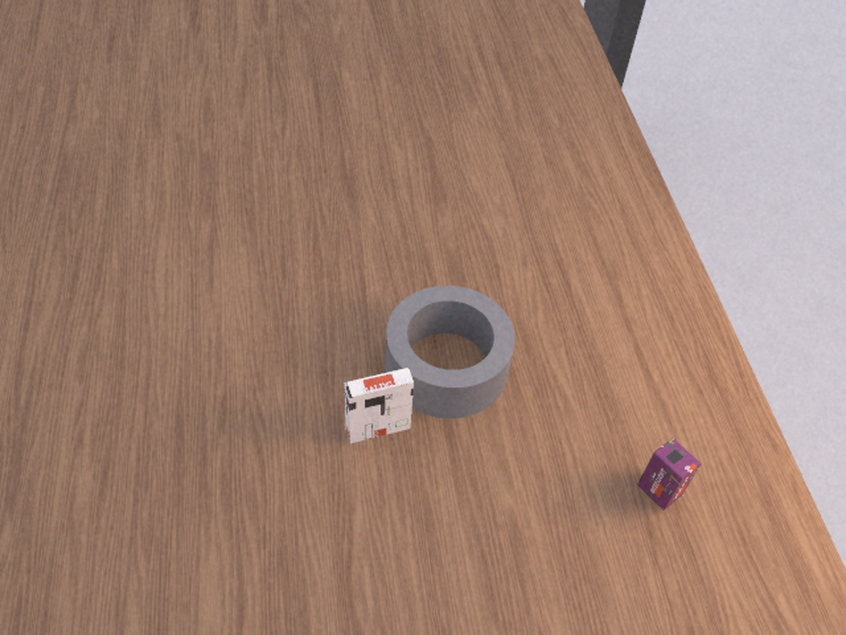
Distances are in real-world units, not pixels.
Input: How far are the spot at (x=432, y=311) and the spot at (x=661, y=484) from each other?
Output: 246 millimeters
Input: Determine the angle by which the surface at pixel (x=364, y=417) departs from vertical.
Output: 0 deg
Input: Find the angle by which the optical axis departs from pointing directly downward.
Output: 39 deg
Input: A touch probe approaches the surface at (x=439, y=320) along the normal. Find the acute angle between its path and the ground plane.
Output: 0 deg
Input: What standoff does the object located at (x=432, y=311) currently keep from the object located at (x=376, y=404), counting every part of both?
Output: 9 millimeters
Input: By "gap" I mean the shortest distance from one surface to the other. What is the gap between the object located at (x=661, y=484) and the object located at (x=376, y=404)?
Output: 196 millimeters
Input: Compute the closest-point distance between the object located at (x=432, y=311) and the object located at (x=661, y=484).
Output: 139 millimeters
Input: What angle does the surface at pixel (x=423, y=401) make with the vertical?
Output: 0 deg
